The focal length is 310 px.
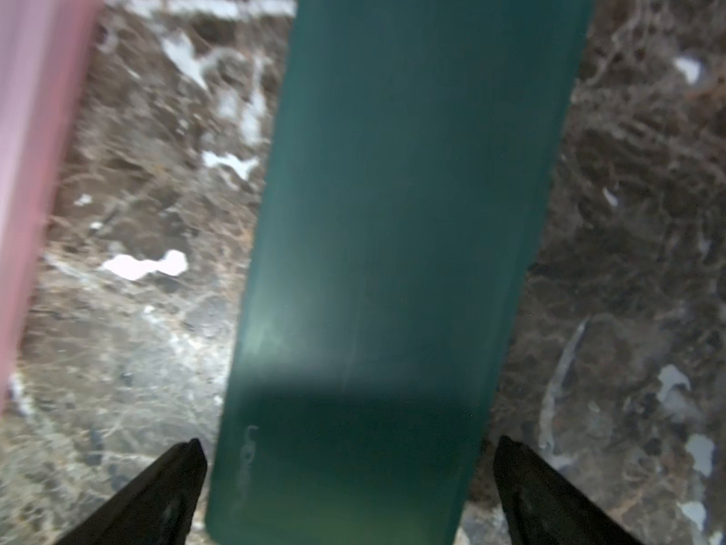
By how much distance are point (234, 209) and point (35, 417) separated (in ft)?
0.363

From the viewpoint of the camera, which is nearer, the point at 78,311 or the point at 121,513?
the point at 121,513

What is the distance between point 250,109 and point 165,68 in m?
0.032

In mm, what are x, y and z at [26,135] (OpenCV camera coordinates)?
(-103, -39, 88)

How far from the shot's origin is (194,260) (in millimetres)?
104

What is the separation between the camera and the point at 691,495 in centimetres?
10.6

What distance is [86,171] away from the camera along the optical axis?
0.103m

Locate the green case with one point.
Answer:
(385, 213)

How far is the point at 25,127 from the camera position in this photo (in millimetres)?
87

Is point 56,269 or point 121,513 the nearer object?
point 121,513

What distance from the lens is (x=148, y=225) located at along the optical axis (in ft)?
0.341

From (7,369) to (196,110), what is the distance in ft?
0.370

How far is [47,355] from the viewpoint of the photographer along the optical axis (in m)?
0.108

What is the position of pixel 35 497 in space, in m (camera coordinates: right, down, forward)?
(-0.131, 0.084, 0.112)

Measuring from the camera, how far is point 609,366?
0.340 feet

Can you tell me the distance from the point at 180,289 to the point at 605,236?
0.142m

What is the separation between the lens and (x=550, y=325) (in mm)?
103

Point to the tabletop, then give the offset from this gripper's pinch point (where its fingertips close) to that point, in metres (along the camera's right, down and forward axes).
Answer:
(644, 235), offset (0.093, -0.063, 0.007)
